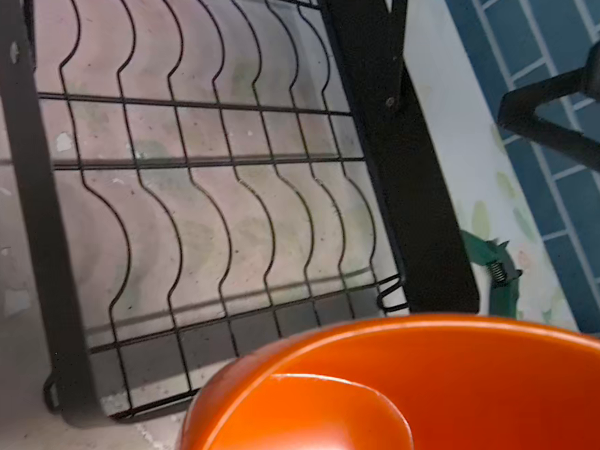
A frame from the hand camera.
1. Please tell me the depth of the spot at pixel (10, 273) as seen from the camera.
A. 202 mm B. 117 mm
A.
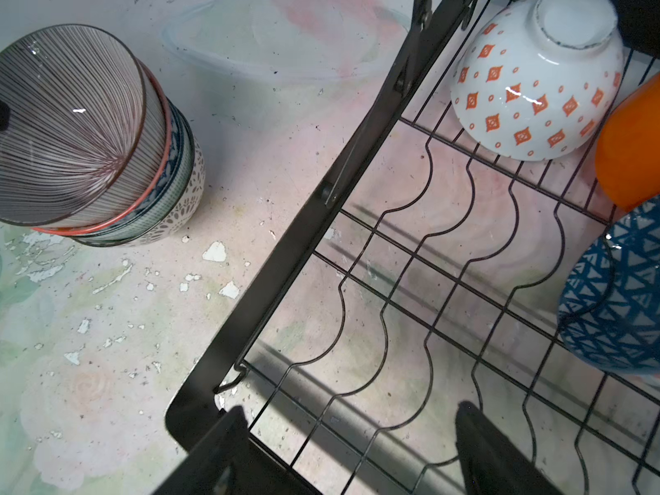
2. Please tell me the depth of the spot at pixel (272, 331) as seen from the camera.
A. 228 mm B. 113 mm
A.
